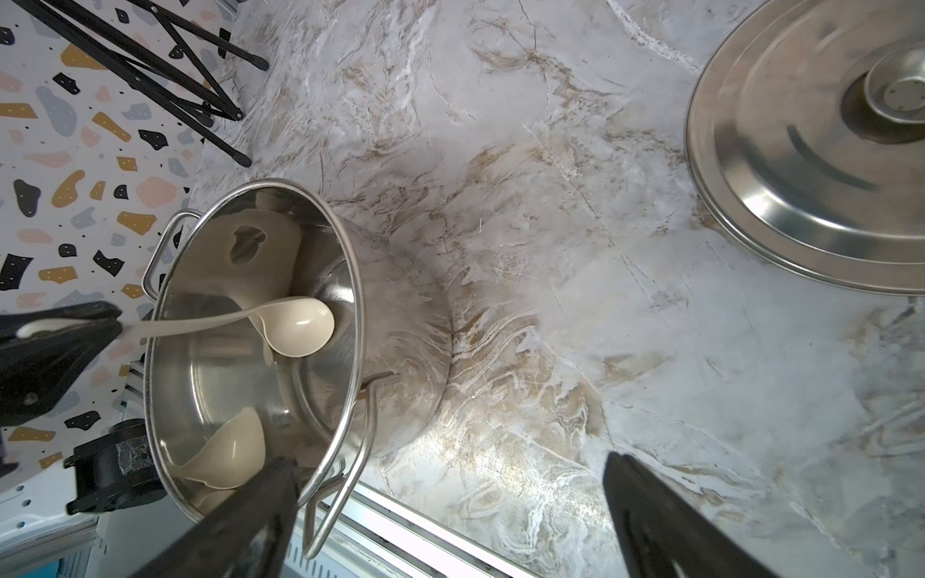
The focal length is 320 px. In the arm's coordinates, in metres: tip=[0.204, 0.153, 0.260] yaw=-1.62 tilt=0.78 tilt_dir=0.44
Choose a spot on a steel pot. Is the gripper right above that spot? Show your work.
Steel pot: at (197, 372)
Spot straight below the gripper: (564, 394)
Offset right in the picture ≈ -0.374 m
Offset up in the picture ≈ 0.016 m
Picture right, in the arm's axes = (cos(yaw), sin(yaw)) = (cos(-1.62), sin(-1.62)) = (-0.049, -0.999)
Picture up, in the arm's axes = (-sin(yaw), cos(yaw)) = (0.999, -0.049)
Move = offset right × picture right + offset up × picture up = -0.374 × (-0.049, -0.999) + 0.016 × (0.999, -0.049) = (0.034, 0.373) m
Goal = tip + move = (0.204, 0.153) + (0.034, 0.373) = (0.238, 0.526) m
Distance to move = √(0.034² + 0.373²) = 0.375 m
Lined up (within 0.02 m)? 0.375 ≥ 0.02, so no
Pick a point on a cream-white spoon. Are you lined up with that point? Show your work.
Cream-white spoon: at (297, 320)
Spot straight below the gripper: (564, 394)
Offset right in the picture ≈ -0.315 m
Offset up in the picture ≈ 0.075 m
Picture right, in the arm's axes = (cos(yaw), sin(yaw)) = (cos(-1.62), sin(-1.62)) = (-0.049, -0.999)
Picture up, in the arm's axes = (-sin(yaw), cos(yaw)) = (0.999, -0.049)
Move = offset right × picture right + offset up × picture up = -0.315 × (-0.049, -0.999) + 0.075 × (0.999, -0.049) = (0.090, 0.311) m
Goal = tip + move = (0.204, 0.153) + (0.090, 0.311) = (0.294, 0.464) m
Distance to move = √(0.090² + 0.311²) = 0.324 m
Lined up (within 0.02 m)? 0.324 ≥ 0.02, so no
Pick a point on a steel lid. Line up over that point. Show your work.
Steel lid: at (807, 163)
Spot straight below the gripper: (564, 394)
Offset right in the picture ≈ 0.196 m
Offset up in the picture ≈ 0.173 m
Picture right, in the arm's axes = (cos(yaw), sin(yaw)) = (cos(-1.62), sin(-1.62)) = (-0.049, -0.999)
Picture up, in the arm's axes = (-sin(yaw), cos(yaw)) = (0.999, -0.049)
Move = offset right × picture right + offset up × picture up = 0.196 × (-0.049, -0.999) + 0.173 × (0.999, -0.049) = (0.163, -0.204) m
Goal = tip + move = (0.204, 0.153) + (0.163, -0.204) = (0.367, -0.051) m
Distance to move = √(0.163² + (-0.204)²) = 0.261 m
Lined up already (within 0.02 m)? 0.261 ≥ 0.02, so no
